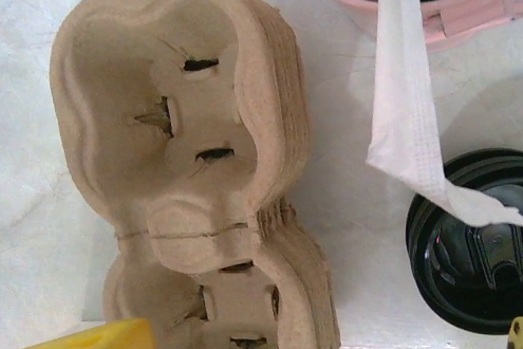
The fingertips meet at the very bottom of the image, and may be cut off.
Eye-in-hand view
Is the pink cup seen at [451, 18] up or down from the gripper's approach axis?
up
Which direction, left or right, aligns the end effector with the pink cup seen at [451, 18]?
right
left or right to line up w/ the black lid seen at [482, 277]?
right
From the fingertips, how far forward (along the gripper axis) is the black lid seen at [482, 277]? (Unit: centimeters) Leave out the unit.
10.6
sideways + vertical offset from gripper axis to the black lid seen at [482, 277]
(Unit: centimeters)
8.1 right and 6.8 down
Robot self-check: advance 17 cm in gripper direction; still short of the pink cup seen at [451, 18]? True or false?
false
